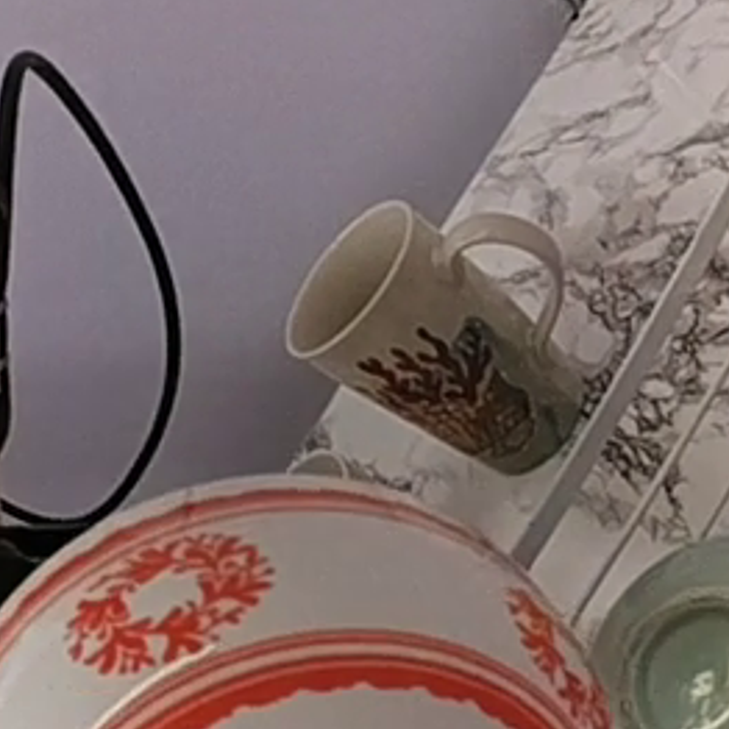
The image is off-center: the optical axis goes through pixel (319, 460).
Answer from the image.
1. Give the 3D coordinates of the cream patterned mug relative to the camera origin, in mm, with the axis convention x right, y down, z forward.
(57, -54, 442)
